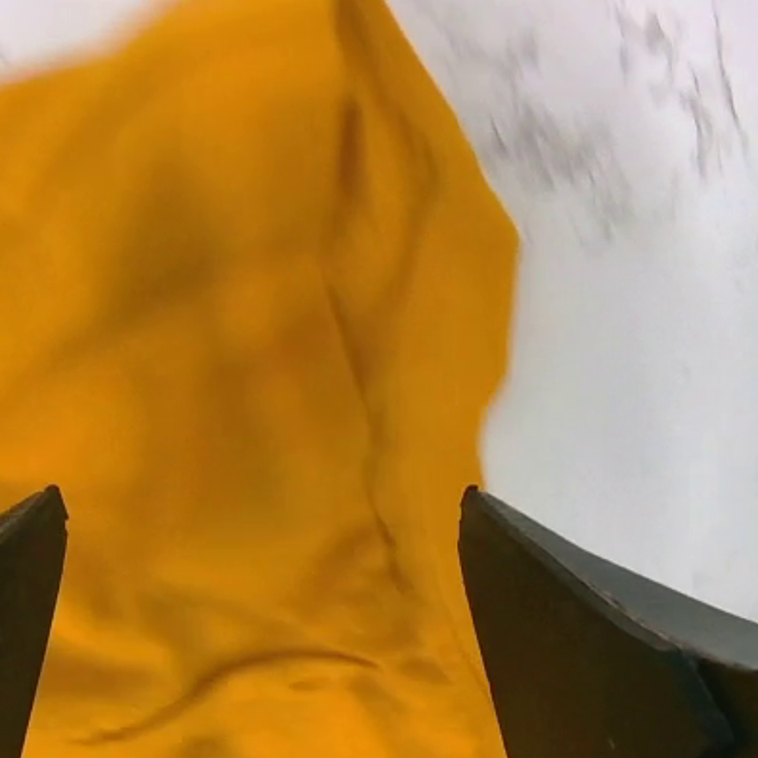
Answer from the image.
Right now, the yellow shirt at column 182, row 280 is 7.8 centimeters from the gripper tips.
